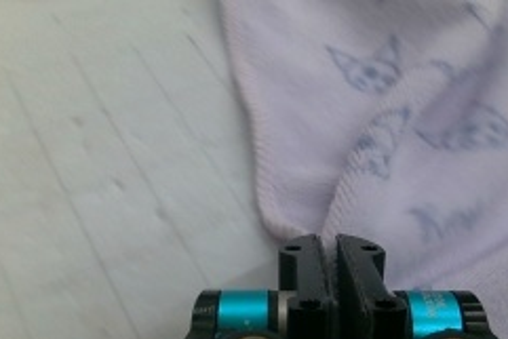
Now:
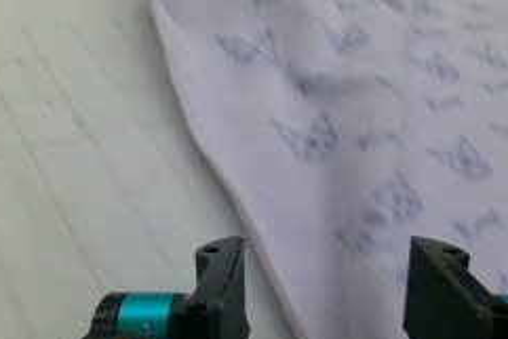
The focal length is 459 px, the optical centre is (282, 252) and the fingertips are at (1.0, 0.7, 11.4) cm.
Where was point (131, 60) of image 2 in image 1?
[217, 100]
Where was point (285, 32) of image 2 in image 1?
[413, 38]
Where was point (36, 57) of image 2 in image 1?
[99, 112]
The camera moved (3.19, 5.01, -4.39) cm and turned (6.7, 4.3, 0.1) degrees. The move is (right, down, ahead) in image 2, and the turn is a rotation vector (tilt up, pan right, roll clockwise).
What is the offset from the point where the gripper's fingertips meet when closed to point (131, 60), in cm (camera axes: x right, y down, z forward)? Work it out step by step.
Same point in image 1: (217, 100)
Lens distortion: small
With the camera's turn undone = (217, 100) rotated by (-6.7, -4.3, -0.1) degrees = (184, 156)
Parallax in y = 156 - 60 = 96 px
Pixels from centre = 156 - 252 = -96 px
Depth = (focal length * move down - pixels from centre * move ahead) / parallax = (459 * 5.01 - (-96) * (-4.39)) / 96 = (2299.59 - 421.44) / 96 = 1878.15 / 96 = 19.6 cm
Right of the camera = (x - centre x) * depth / focal length = (131 - 282) * 19.6 / 459 = -6.4 cm
Down from the camera = (y - centre y) * depth / focal length = (60 - 252) * 19.6 / 459 = -8.2 cm
Offset = (right, down, depth) - fingertips = (-6.4, -8.2, 19.6) - (1.0, 0.7, 11.4) = (-7.4, -8.9, 8.2) cm
Would closing now pinch that exact spot? no
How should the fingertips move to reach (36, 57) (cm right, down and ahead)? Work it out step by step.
Same point in image 1: (99, 112)
Lens distortion: small
With the camera's turn undone = (99, 112) rotated by (-6.7, -4.3, -0.1) degrees = (64, 166)
Parallax in y = 166 - 57 = 109 px
Pixels from centre = 166 - 252 = -86 px
Depth = (focal length * move down - pixels from centre * move ahead) / parallax = (459 * 5.01 - (-86) * (-4.39)) / 109 = (2299.59 - 377.54) / 109 = 1922.05 / 109 = 17.6 cm
Right of the camera = (x - centre x) * depth / focal length = (36 - 282) * 17.6 / 459 = -9.4 cm
Down from the camera = (y - centre y) * depth / focal length = (57 - 252) * 17.6 / 459 = -7.5 cm
Offset = (right, down, depth) - fingertips = (-9.4, -7.5, 17.6) - (1.0, 0.7, 11.4) = (-10.4, -8.2, 6.2) cm
Would closing now pinch that exact spot? no
